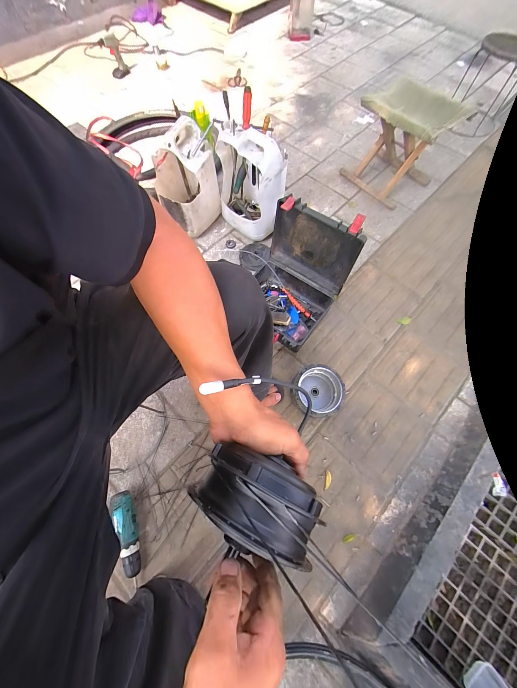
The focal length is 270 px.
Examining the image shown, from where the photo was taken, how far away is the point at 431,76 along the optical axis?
1.470 m

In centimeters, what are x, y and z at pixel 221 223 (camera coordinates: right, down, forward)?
(-15.3, -50.8, 111.8)

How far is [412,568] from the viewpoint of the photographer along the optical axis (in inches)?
24.44

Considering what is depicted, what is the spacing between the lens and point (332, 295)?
2.830 feet

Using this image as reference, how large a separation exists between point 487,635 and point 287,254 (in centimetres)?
113.9

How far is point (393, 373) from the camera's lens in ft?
2.802

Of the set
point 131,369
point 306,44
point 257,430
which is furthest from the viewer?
point 306,44

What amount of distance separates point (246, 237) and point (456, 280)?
811 mm

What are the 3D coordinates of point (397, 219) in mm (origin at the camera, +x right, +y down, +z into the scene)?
(569, -512, 1087)

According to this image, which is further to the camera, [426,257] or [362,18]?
[362,18]

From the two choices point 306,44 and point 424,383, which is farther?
point 306,44

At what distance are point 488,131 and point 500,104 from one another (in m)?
0.109

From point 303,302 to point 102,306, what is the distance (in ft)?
2.223

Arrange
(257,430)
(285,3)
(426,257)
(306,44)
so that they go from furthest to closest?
1. (285,3)
2. (306,44)
3. (426,257)
4. (257,430)

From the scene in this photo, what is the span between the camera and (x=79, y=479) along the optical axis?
1.217 ft

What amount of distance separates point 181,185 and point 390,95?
83.2cm

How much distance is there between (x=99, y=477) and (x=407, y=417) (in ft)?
2.622

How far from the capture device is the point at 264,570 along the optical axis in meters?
0.289

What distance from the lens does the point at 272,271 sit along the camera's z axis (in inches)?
37.17

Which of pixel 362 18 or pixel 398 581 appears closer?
pixel 398 581

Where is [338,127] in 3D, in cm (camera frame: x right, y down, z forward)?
(39.9, -107.6, 131.4)

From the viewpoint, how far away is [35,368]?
0.240m

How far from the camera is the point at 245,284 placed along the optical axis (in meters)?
0.379
